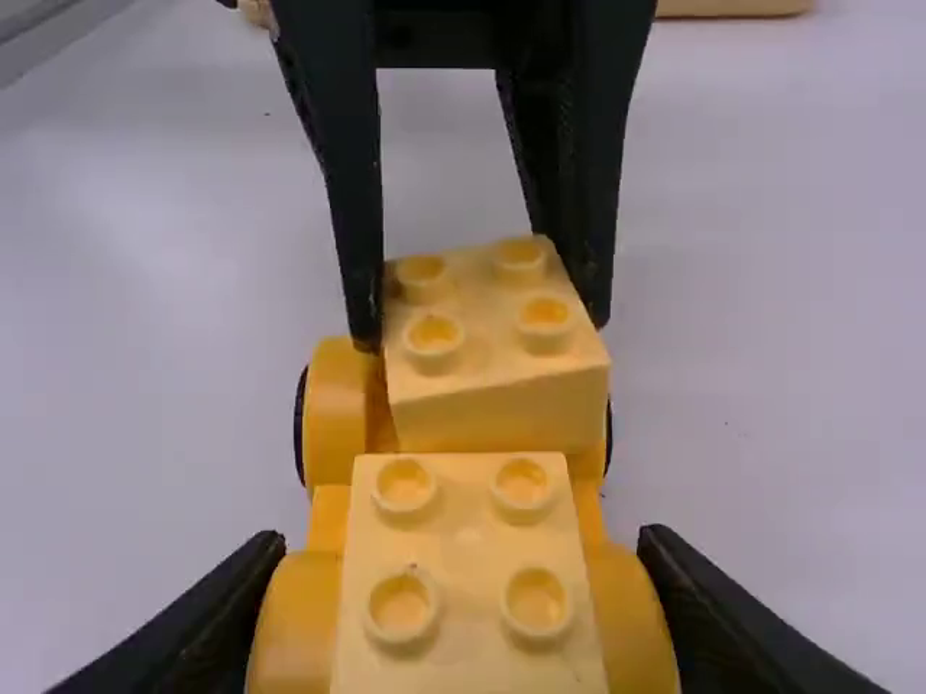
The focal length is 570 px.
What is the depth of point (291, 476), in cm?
13.3
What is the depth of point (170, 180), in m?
0.235
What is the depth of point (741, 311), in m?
0.167
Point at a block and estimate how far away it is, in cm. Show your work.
Pixel: (494, 347)
Edge pixels: (384, 344), (602, 344)
Apparent span = 602 − 384 = 218 px
Real span ≈ 3.4 cm
Distance from the camera = focal length × real span ÷ apparent span = 570 × 3.4 ÷ 218 = 8.9 cm
